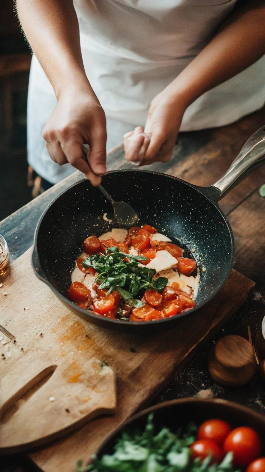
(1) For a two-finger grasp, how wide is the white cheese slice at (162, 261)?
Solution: About 3.1 cm.
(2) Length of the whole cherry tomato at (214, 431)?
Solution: About 3.8 cm.
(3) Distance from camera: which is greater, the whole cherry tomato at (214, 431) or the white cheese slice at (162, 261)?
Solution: The white cheese slice.
